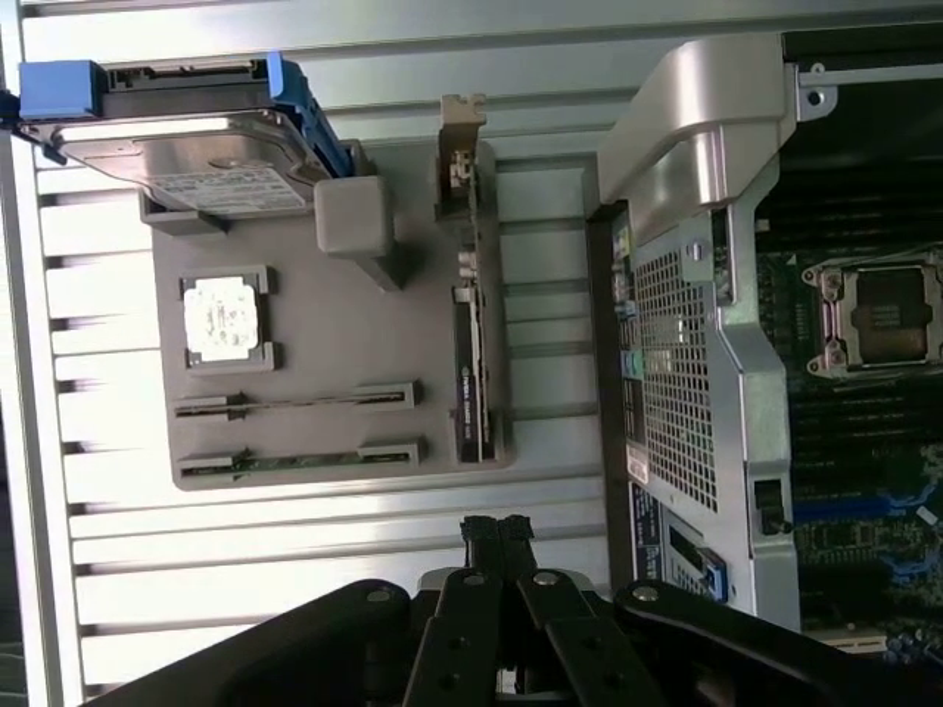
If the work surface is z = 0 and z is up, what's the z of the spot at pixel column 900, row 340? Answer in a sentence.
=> Its height is 0.021 meters.
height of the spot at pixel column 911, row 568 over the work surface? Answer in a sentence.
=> Its height is 0.019 meters.
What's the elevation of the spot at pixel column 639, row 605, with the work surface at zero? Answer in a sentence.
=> Its height is 0.273 meters.
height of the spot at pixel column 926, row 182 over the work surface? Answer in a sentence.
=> It's 0.023 meters up.
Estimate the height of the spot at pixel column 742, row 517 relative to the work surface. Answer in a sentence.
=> It's 0.163 meters up.
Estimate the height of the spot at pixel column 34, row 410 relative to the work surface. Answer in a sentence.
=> Its height is 0.000 meters.
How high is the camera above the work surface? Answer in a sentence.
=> The camera is at 0.372 meters.
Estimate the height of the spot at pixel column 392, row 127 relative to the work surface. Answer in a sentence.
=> It's 0.000 meters up.
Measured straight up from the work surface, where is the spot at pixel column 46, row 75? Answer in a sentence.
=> It's 0.161 meters up.
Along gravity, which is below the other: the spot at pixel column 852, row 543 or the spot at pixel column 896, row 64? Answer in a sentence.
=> The spot at pixel column 852, row 543 is lower.
